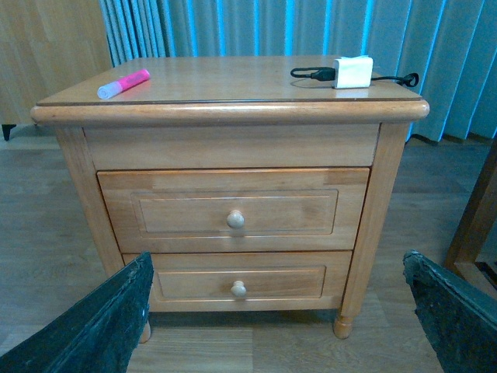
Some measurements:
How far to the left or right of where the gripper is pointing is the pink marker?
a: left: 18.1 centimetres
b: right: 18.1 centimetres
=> a
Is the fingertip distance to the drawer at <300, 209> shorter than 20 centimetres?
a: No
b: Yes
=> a
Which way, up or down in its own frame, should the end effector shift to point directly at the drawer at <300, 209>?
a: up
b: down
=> b
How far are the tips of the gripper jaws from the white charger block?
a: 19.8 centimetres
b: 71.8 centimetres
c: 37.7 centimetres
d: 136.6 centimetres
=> c
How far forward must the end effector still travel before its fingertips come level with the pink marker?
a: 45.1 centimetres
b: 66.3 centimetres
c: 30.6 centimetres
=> c
